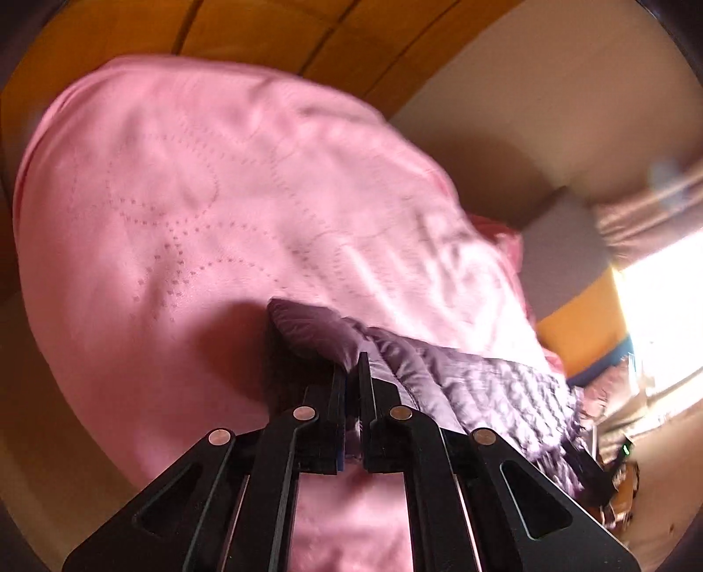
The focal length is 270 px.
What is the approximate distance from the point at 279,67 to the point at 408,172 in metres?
0.560

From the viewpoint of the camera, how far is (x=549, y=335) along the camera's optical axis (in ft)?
3.097

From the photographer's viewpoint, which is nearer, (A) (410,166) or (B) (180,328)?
(B) (180,328)

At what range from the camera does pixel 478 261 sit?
1.521 feet

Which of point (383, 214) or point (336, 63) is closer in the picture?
point (383, 214)

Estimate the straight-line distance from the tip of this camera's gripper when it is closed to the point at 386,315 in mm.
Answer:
153

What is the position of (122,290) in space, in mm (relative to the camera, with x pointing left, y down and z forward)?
(138, -4, 123)

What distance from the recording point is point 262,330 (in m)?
0.181

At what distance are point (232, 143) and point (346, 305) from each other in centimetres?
20.6

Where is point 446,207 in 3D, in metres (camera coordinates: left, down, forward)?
(-0.182, -0.172, 0.486)

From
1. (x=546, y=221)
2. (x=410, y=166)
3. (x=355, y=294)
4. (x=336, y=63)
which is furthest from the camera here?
(x=546, y=221)

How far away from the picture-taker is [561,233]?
813 mm

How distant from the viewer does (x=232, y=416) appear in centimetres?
14.3

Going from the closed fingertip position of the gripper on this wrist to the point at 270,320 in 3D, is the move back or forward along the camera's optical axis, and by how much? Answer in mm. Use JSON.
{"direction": "forward", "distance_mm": 58}

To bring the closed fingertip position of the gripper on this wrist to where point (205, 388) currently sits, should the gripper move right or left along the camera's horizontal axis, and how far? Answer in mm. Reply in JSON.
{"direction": "left", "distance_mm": 86}

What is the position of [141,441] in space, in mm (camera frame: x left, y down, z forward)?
(113, 77, 100)

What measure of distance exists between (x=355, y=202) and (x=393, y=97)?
106.4 cm

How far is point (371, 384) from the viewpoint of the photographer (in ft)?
0.325

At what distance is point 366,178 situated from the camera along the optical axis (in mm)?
367

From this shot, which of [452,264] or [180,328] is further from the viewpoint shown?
[452,264]

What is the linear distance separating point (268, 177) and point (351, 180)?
129 mm

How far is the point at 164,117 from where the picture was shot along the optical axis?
0.597ft

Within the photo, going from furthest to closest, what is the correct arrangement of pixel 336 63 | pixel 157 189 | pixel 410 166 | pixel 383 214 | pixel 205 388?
pixel 336 63 → pixel 410 166 → pixel 383 214 → pixel 157 189 → pixel 205 388

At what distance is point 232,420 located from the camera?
0.141 metres

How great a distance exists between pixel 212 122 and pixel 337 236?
0.194m

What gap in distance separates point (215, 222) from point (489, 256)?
49.9cm

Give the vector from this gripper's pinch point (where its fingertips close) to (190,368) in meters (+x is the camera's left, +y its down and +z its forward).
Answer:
(0.095, 0.007, 0.009)
